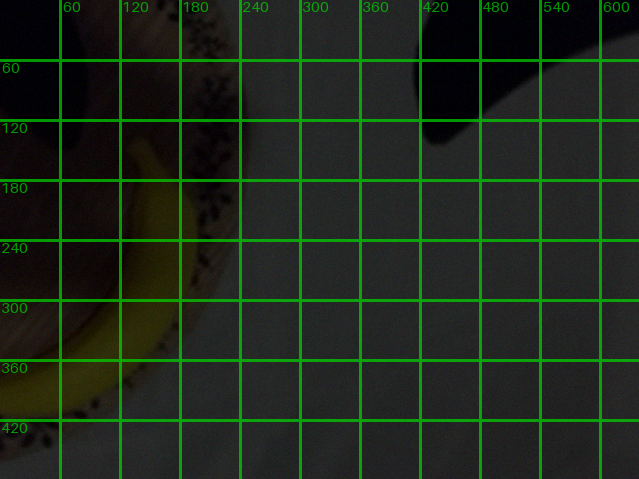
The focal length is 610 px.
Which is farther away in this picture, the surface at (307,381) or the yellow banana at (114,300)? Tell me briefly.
Probably the surface at (307,381).
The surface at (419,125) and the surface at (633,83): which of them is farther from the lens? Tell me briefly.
The surface at (633,83), it's more distant.
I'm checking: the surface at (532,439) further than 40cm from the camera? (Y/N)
Y
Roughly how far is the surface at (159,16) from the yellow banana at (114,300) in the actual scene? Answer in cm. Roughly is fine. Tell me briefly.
roughly 15cm
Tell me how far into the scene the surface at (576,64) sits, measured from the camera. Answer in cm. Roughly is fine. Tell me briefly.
The camera is 57cm from the surface at (576,64).
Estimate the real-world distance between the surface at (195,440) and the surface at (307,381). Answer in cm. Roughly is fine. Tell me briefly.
Roughly 9cm in a straight line.
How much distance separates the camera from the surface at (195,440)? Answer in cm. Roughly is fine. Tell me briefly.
About 34cm from the camera.
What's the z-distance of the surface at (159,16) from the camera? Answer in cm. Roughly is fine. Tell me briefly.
The surface at (159,16) sits about 29cm away.
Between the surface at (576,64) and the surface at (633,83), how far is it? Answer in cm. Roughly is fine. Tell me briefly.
approx 16cm
